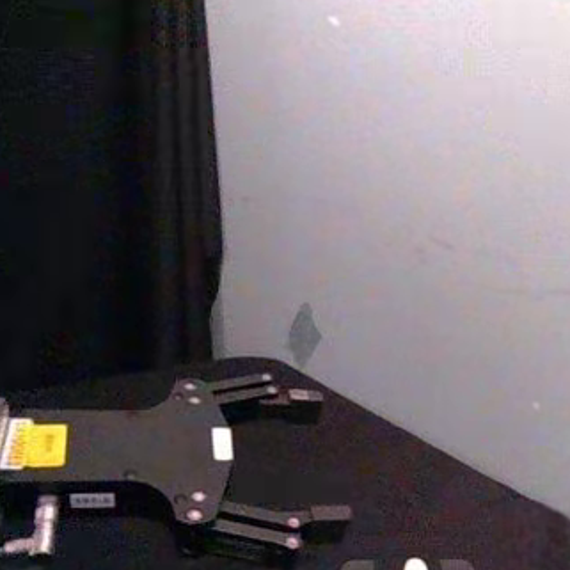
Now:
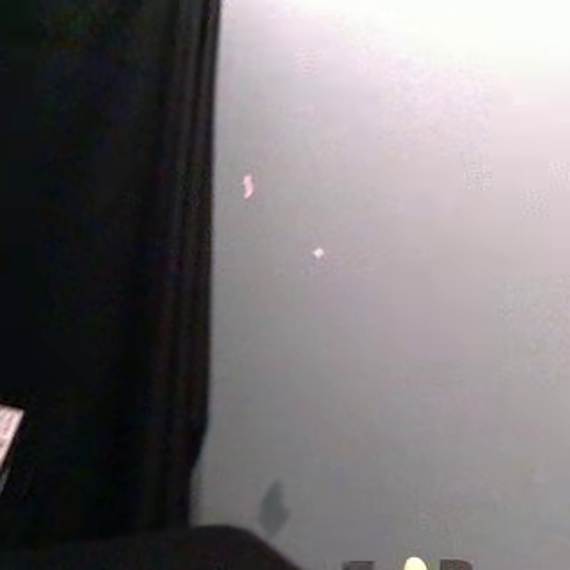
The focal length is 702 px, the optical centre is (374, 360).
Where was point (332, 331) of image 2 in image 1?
[358, 113]
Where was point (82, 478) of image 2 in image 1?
[92, 318]
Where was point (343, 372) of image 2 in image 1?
[374, 160]
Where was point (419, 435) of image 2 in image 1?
[472, 219]
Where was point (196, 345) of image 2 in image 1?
[200, 160]
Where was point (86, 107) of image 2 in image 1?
out of view
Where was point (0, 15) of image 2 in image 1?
out of view
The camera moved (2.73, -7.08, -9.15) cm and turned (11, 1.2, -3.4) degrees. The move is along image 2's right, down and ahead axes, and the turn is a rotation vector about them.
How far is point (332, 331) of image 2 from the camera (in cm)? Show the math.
Match in image 1: (358, 113)
Lens distortion: small
Without the rotation = (358, 113) rotated by (-11, -1.2, 3.4) degrees = (354, 255)
Shift in y = 255 - 331 = -76 px
Pixels from centre = 255 - 360 = -105 px
Depth = (focal length * move down - pixels from centre * move ahead) / shift = (702 * (-7.08) - (-105) * (-9.15)) / (-76) = (-4970.16 - 960.75) / (-76) = -5930.91 / (-76) = 78.0 cm
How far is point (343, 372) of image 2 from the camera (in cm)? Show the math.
Match in image 1: (374, 160)
Lens distortion: small
Without the rotation = (374, 160) rotated by (-11, -1.2, 3.4) degrees = (367, 300)
Shift in y = 300 - 372 = -72 px
Pixels from centre = 300 - 360 = -60 px
Depth = (focal length * move down - pixels from centre * move ahead) / shift = (702 * (-7.08) - (-60) * (-9.15)) / (-72) = (-4970.16 - 549) / (-72) = -5519.16 / (-72) = 76.7 cm
